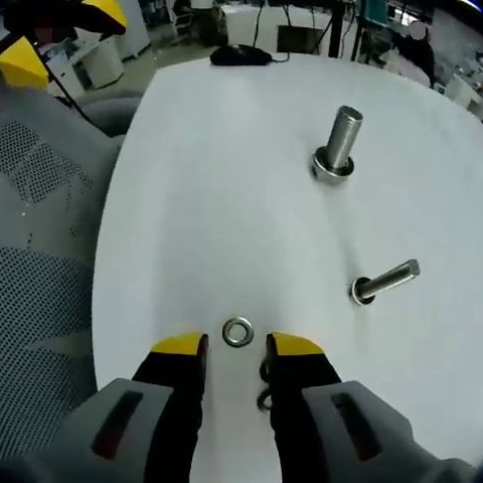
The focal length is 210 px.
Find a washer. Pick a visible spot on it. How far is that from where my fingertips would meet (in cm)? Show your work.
Where the fingertips would meet: at (247, 327), depth ≈ 12.8 cm
Washer: at (237, 331), depth ≈ 12.4 cm
Ahead = object depth - fingertip depth = 12.4 - 12.8 = -0.4 cm
Right of the fingertips ≈ -0.6 cm
Down from the fingertips ≈ 0.1 cm
Straight-line distance = √(ahead² + right² + down²) = √((-0.4)² + (-0.6)² + 0.1²) = 0.7 cm
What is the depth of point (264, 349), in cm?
11.7
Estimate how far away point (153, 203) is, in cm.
17.0
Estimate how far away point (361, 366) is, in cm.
10.3
